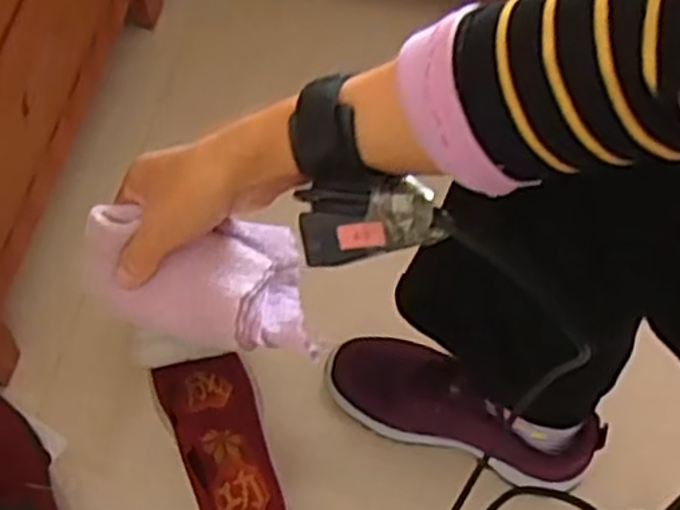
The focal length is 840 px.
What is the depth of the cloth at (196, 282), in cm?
49.5
